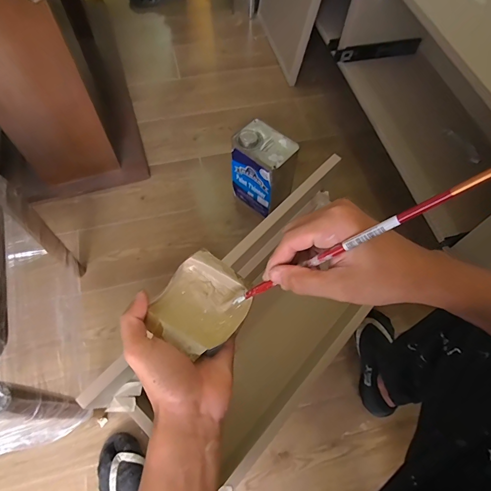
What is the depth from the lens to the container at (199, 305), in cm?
34.8
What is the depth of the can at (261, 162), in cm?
96.8
